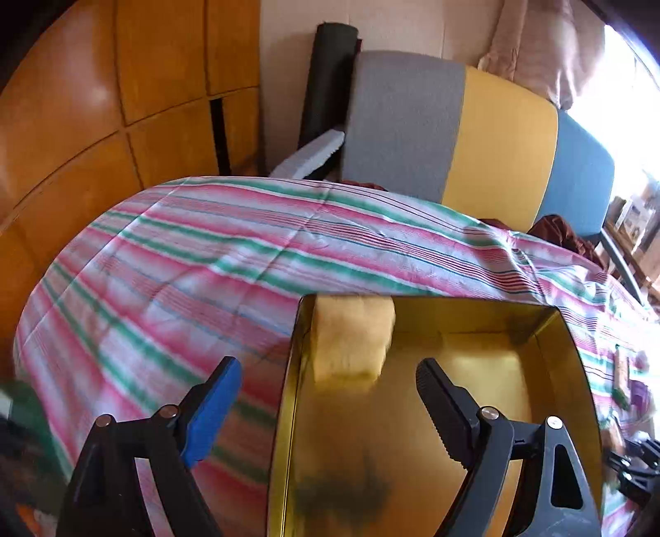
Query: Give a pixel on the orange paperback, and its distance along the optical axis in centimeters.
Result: I can't tell, because I don't see any orange paperback.
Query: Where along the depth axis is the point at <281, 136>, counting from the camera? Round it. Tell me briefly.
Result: Estimated at 108 cm.
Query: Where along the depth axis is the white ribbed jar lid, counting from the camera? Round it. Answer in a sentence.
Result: This image doesn't seem to have a white ribbed jar lid in it.
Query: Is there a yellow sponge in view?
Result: yep
